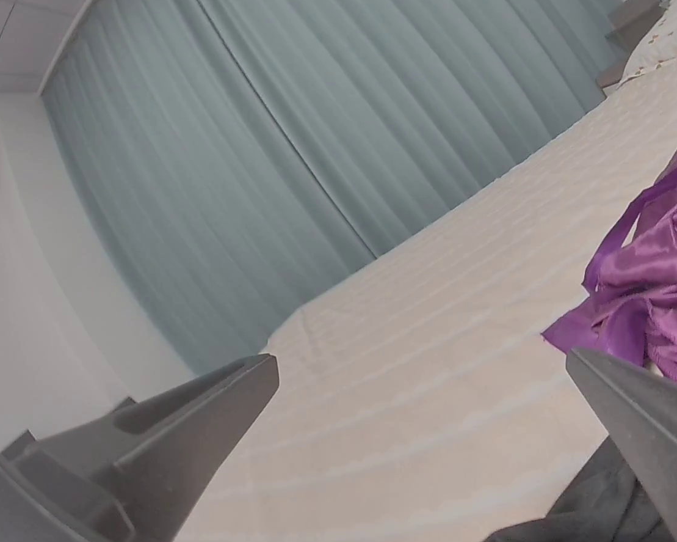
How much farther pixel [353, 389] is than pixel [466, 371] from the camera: 14.6 centimetres.
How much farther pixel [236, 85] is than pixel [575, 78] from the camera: 46.0 centimetres.
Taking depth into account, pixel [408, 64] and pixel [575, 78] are 76.1 centimetres apart.
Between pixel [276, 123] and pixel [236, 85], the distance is 30.4 centimetres.
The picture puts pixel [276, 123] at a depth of 140.7 centimetres.
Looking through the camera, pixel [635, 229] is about 17.6 centimetres away.
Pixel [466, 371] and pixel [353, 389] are 19.4 centimetres apart.
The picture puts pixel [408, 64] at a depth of 113.4 centimetres.
